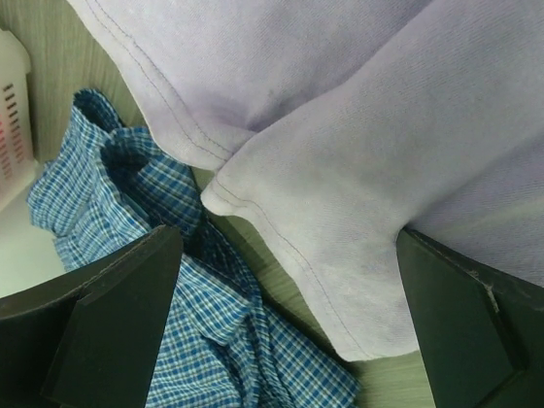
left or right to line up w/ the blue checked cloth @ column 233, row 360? left
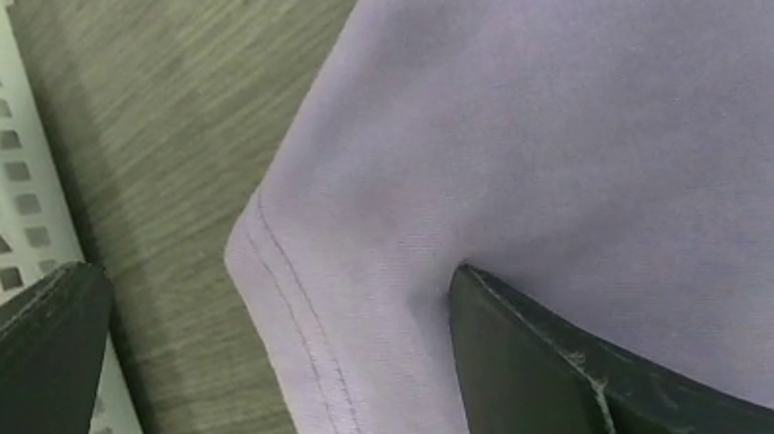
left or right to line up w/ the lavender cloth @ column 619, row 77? right
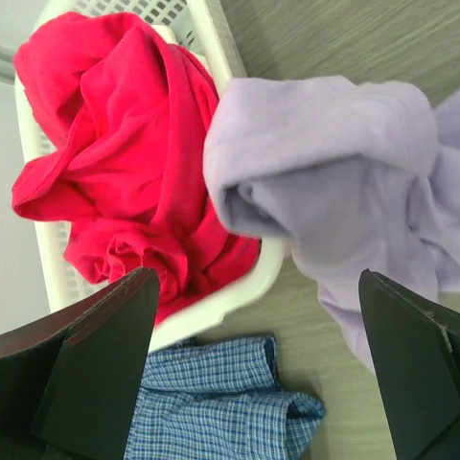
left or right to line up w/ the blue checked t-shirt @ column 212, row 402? left
